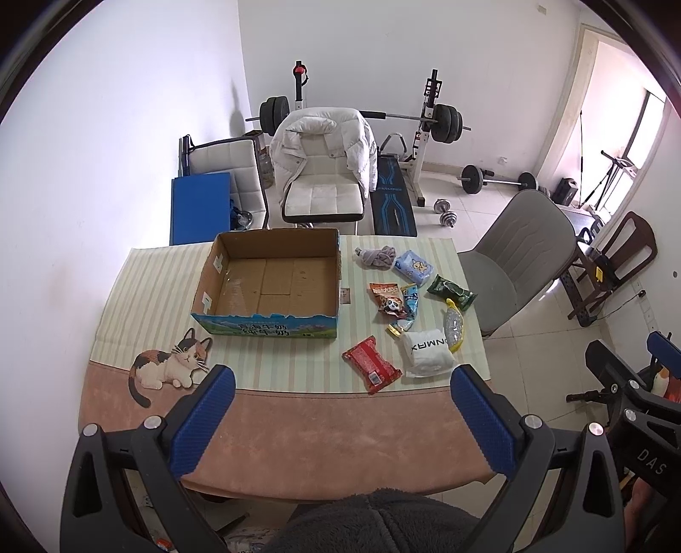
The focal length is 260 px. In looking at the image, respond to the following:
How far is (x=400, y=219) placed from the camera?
1649 millimetres

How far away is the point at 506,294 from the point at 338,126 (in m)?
1.176

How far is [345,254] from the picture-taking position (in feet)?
2.340

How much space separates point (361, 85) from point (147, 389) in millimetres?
2245

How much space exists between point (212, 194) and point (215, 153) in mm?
204

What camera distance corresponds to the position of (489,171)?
216.3cm

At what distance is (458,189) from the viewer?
2.116m

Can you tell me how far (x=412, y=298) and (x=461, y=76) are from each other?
6.782 ft

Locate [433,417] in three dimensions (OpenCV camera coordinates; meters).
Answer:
(0.195, 0.279, 0.477)

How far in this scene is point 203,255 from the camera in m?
0.709

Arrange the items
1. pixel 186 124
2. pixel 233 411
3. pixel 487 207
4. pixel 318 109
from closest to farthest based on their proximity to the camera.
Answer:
pixel 233 411, pixel 186 124, pixel 318 109, pixel 487 207

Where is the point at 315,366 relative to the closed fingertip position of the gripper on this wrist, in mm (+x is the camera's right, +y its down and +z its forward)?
(-55, 138, 412)

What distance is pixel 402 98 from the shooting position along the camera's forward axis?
5.505 ft

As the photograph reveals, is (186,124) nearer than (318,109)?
Yes

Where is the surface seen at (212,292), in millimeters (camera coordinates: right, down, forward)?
(-315, 17, 583)

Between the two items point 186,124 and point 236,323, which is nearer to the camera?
point 236,323

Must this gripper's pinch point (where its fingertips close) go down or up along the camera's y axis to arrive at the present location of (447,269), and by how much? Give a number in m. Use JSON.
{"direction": "up", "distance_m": 0.080}

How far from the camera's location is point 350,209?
1271 mm

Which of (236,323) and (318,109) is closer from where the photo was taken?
(236,323)

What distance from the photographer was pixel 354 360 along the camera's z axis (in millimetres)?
534

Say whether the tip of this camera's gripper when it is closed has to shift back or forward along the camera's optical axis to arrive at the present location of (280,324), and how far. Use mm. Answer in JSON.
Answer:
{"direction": "forward", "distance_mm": 383}

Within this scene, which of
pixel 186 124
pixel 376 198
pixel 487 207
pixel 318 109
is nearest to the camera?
pixel 186 124

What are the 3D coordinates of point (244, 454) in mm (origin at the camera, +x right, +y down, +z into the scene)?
(-195, 342, 422)

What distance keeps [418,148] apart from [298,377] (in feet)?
6.519

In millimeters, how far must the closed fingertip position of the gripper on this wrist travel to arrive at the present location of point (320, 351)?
446

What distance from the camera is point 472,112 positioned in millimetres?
1704

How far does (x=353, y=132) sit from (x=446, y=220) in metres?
0.941
